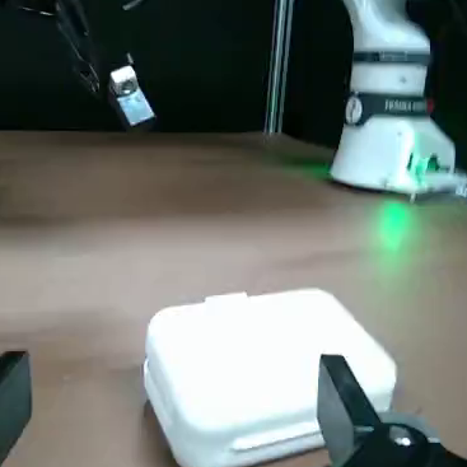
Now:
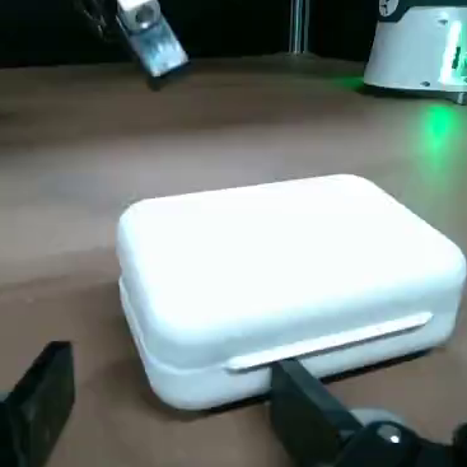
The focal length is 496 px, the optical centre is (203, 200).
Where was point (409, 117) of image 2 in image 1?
[369, 212]
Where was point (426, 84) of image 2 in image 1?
[384, 184]
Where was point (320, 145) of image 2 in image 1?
[292, 240]
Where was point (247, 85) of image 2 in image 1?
[227, 168]
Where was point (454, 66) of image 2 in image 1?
[408, 169]
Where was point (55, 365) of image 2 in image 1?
on the gripper
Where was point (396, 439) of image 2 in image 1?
on the gripper
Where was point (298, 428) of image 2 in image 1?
on the gripper
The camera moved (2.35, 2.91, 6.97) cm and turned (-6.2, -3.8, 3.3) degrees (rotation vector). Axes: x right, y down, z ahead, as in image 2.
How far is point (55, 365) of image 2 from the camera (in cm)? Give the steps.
Same point in image 1: it moves with the camera, so can't triangulate
Depth: about 13.1 cm
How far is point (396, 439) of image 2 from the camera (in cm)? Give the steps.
Same point in image 1: it moves with the camera, so can't triangulate
Depth: about 10.1 cm
